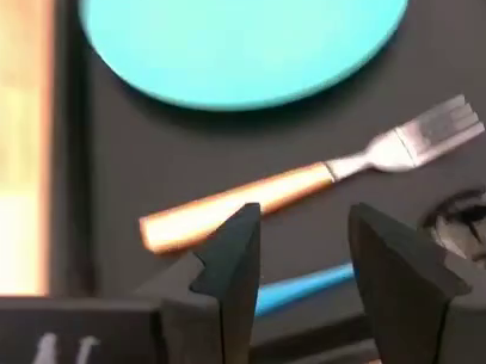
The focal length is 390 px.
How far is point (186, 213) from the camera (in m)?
0.217
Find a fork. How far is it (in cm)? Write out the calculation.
Position in the image: (413, 143)
Edges: (145, 244), (477, 116)
Apparent span = √((477 − 145)² + (244 − 116)²) = 356 px
Physical span ≈ 21.0 cm
Depth = focal length × physical span ÷ apparent span = 390 × 21.0 ÷ 356 = 23.0 cm
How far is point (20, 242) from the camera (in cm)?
23.3
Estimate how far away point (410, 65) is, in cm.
25.8
